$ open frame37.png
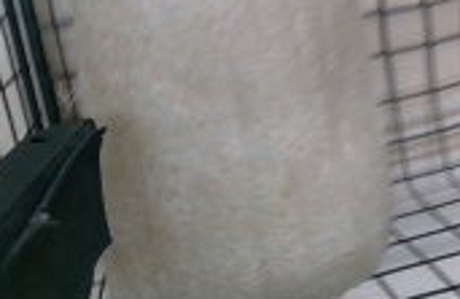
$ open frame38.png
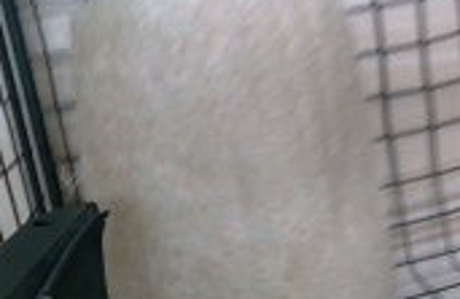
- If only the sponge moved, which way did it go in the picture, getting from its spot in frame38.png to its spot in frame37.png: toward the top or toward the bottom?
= toward the top
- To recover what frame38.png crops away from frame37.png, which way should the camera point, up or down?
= down
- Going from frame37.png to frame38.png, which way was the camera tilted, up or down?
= up
